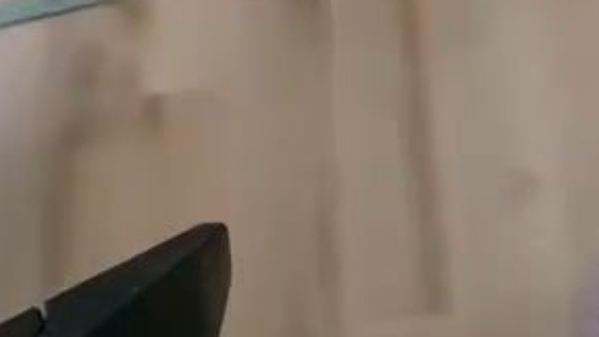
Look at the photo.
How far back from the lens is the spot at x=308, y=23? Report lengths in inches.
The estimated depth of the spot at x=308, y=23 from the camera is 11.8 in.

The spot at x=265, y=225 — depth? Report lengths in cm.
From where the picture was taken, the spot at x=265, y=225 is about 27.7 cm away.

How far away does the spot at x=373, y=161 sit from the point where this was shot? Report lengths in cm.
From the lens, the spot at x=373, y=161 is about 26.9 cm away.

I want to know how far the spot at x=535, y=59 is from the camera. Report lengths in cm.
The z-distance from the camera to the spot at x=535, y=59 is 25.9 cm.

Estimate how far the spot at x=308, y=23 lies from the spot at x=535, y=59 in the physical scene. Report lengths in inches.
Between the spot at x=535, y=59 and the spot at x=308, y=23, the distance is 4.0 in.

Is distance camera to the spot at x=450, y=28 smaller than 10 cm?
no

